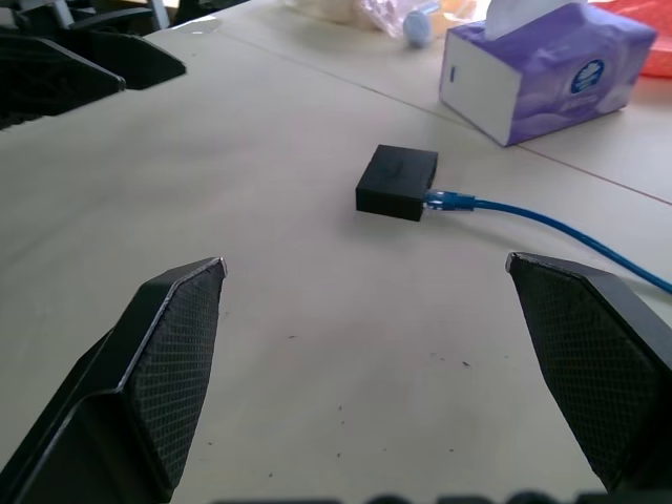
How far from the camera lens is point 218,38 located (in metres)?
0.524

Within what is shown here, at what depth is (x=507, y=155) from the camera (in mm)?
282

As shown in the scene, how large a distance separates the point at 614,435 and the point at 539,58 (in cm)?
27.4

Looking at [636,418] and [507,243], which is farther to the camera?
[507,243]

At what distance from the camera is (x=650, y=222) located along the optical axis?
225 millimetres

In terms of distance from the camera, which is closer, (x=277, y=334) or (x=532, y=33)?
(x=277, y=334)

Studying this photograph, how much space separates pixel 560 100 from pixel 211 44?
1.342 feet

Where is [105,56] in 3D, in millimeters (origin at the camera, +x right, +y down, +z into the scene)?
(-129, -112, 235)

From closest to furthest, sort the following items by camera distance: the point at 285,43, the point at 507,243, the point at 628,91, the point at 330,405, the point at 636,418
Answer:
1. the point at 636,418
2. the point at 330,405
3. the point at 507,243
4. the point at 628,91
5. the point at 285,43

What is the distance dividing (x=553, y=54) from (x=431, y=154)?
107mm

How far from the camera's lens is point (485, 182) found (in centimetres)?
26.8

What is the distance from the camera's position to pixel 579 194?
24.6cm

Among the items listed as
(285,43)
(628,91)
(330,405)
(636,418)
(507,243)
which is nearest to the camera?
(636,418)

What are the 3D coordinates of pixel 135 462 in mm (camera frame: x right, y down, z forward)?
(-29, 32, 61)

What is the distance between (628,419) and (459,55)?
0.306 metres

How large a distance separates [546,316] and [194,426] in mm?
73

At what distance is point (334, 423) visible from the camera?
163 mm

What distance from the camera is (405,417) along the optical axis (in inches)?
6.26

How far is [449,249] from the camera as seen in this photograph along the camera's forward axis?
22.9 centimetres

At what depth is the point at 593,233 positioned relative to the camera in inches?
8.85

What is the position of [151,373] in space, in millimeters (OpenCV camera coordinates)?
(-27, 18, 63)

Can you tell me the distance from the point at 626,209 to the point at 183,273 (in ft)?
0.816

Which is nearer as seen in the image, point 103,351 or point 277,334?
point 103,351
